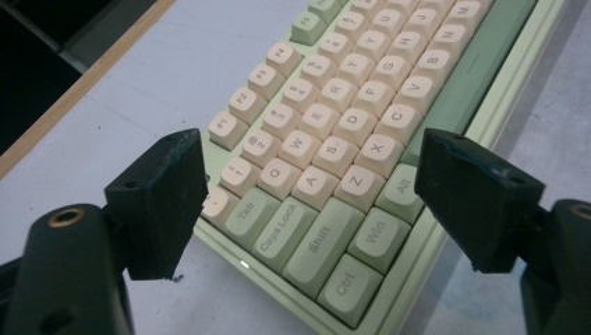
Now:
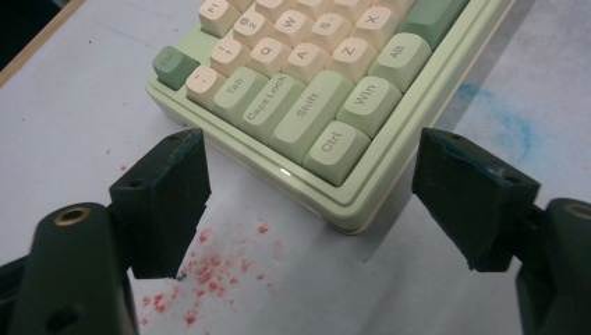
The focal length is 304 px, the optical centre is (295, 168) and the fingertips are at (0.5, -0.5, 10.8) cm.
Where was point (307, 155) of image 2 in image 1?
[321, 294]
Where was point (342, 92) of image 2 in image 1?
[352, 225]
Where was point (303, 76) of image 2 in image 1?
[313, 202]
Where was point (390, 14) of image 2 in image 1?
[394, 144]
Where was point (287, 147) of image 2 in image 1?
[301, 284]
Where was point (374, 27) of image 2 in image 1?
[380, 157]
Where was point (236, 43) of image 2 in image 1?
[245, 164]
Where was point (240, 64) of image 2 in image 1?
[251, 185]
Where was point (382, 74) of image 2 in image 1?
[391, 208]
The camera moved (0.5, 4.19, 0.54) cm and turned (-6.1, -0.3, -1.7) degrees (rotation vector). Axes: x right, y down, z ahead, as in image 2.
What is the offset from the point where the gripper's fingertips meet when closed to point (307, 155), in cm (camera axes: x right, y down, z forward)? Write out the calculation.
In image 1: (321, 294)
Lens distortion: small
Without the rotation = (321, 294) rotated by (6.1, 0.3, 1.7) degrees = (318, 258)
Disparity in y = 258 − 155 = 103 px
Pixels from centre = 258 − 168 = 90 px
Depth = (focal length × move down − pixels from centre × move ahead) / disparity = (304 × 4.19 − 90 × 0.54) / 103 = (1273.76 − 48.6) / 103 = 1225.16 / 103 = 11.9 cm
Right of the camera = (x − centre x) × depth / focal length = (307 − 295) × 11.9 / 304 = 0.5 cm
Down from the camera = (y − centre y) × depth / focal length = (155 − 168) × 11.9 / 304 = -0.5 cm
From the fingertips = (right, down, depth) − fingertips = (0.5, -0.5, 11.9) − (0.5, -0.5, 10.8) = (0.0, 0.0, 1.1) cm
Between the fingers? maybe
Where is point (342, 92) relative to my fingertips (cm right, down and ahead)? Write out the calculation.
In image 1: (352, 225)
Lens distortion: small
Without the rotation = (352, 225) rotated by (6.1, 0.3, 1.7) degrees = (352, 194)
Disparity in y = 194 − 92 = 102 px
Pixels from centre = 194 − 168 = 26 px
Depth = (focal length × move down − pixels from centre × move ahead) / disparity = (304 × 4.19 − 26 × 0.54) / 102 = (1273.76 − 14.04) / 102 = 1259.72 / 102 = 12.4 cm
Right of the camera = (x − centre x) × depth / focal length = (342 − 295) × 12.4 / 304 = 1.9 cm
Down from the camera = (y − centre y) × depth / focal length = (92 − 168) × 12.4 / 304 = -3.1 cm
From the fingertips = (right, down, depth) − fingertips = (1.9, -3.1, 12.4) − (0.5, -0.5, 10.8) = (1.4, -2.6, 1.6) cm
Between the fingers? no
